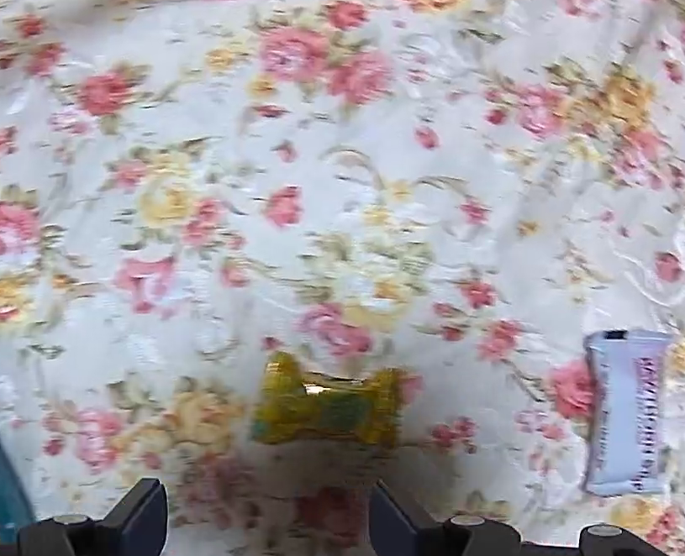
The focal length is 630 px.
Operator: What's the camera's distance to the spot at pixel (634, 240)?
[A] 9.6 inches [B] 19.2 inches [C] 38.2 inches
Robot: A
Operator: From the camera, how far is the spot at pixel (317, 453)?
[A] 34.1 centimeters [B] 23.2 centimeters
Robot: B
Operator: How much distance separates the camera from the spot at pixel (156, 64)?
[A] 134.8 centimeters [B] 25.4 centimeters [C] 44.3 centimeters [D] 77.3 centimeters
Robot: B
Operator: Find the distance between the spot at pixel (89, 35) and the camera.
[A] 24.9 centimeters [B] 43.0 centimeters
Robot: A
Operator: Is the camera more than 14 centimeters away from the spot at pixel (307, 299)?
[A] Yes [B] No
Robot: A
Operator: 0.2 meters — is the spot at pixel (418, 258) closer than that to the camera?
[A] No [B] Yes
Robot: A
